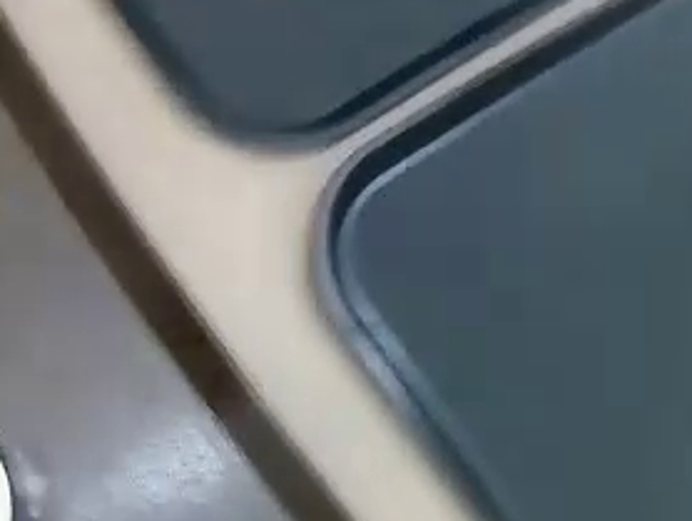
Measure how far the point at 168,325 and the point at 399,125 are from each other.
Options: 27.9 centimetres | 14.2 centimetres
14.2 centimetres
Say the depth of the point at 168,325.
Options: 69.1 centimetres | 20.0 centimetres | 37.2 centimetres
37.2 centimetres
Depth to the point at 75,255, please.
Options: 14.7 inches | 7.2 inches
14.7 inches
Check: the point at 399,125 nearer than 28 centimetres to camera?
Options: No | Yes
No
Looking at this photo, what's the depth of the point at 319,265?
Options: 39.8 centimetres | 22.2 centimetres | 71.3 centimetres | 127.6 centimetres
39.8 centimetres
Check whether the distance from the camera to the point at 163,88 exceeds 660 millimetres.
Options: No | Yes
No
